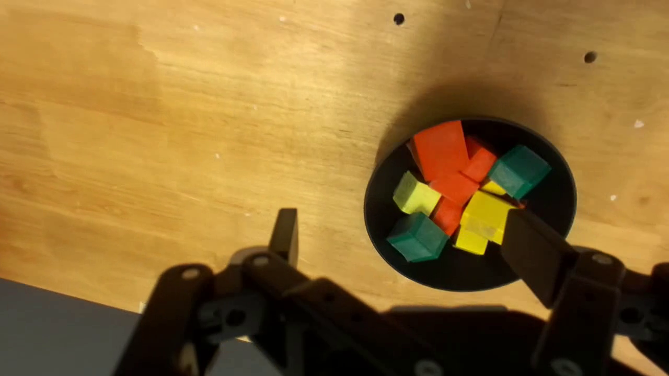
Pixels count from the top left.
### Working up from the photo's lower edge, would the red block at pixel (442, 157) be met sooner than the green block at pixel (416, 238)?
No.

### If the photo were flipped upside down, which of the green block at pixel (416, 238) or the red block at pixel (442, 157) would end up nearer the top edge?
The green block.

